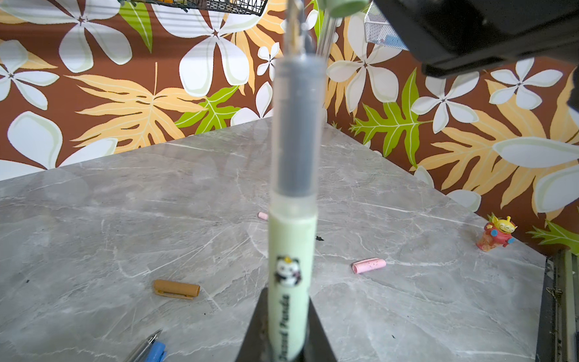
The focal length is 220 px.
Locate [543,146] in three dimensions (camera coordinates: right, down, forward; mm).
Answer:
(508, -66, 455)

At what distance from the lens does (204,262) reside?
1.072 feet

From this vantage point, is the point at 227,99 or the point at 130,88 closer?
the point at 130,88

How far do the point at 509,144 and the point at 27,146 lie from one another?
942mm

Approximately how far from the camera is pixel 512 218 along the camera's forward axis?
1.746ft

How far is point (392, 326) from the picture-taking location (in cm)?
31.0

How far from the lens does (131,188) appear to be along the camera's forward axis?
1.317ft

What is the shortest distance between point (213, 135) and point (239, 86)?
0.145 meters

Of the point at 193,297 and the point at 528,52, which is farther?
the point at 193,297

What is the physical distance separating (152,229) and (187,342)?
173 millimetres

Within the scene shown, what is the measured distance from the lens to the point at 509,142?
1.605ft

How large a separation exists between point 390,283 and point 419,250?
0.104 metres

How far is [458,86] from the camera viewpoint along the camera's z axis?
20.43 inches

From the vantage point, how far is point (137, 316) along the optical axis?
0.864 feet

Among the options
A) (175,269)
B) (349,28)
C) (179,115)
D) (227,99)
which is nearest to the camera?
(175,269)

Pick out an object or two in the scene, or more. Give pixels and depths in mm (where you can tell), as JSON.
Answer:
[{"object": "pale green pen", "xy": [293, 228]}, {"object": "uncapped blue pen", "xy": [139, 354], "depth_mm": 237}, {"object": "brown cap", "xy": [176, 288], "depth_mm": 284}, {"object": "pink cap", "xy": [368, 265], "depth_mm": 362}]

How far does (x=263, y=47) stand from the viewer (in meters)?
0.584

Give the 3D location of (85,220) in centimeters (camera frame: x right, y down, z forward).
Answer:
(-32.4, 5.8, 34.0)
